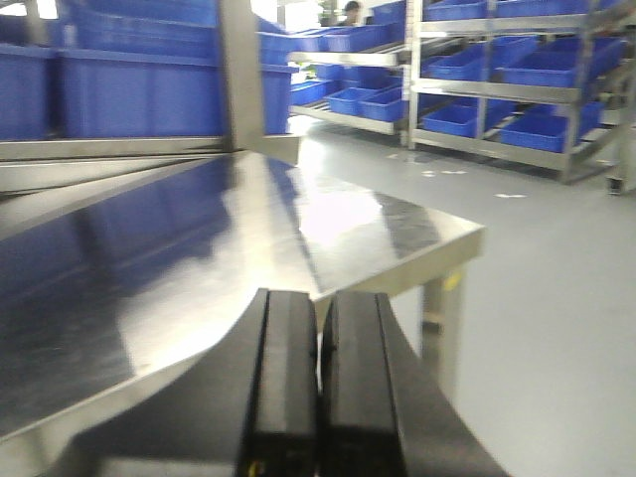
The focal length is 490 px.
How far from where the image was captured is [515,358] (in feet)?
4.81

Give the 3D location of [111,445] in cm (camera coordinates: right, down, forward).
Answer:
(-2.4, 2.8, 6.1)

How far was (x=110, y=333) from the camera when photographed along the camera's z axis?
1.213 ft

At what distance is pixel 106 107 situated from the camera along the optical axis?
0.85m

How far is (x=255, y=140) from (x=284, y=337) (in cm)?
88.2

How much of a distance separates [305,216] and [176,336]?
273 mm

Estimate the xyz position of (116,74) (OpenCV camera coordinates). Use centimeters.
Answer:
(-32.1, -24.1, 84.0)

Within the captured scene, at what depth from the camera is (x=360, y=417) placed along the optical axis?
0.08m

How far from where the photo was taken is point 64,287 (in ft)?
1.45

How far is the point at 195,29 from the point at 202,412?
0.94m

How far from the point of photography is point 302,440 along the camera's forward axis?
0.07 meters

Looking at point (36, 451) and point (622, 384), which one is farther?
point (622, 384)

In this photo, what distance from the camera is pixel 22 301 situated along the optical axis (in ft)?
1.36

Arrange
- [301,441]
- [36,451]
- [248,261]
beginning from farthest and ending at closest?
[248,261] → [36,451] → [301,441]

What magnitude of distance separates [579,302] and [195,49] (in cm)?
153.9

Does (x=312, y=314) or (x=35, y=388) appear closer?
(x=312, y=314)

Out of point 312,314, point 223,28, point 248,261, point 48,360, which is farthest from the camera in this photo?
point 223,28

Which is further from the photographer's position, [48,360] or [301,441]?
[48,360]

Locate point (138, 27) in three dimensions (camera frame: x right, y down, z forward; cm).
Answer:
(-29.4, -33.3, 87.3)

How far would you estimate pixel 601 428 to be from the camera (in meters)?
1.20

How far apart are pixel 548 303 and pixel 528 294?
7.4 centimetres

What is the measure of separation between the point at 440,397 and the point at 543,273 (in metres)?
2.05

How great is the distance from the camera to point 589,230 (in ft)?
7.43
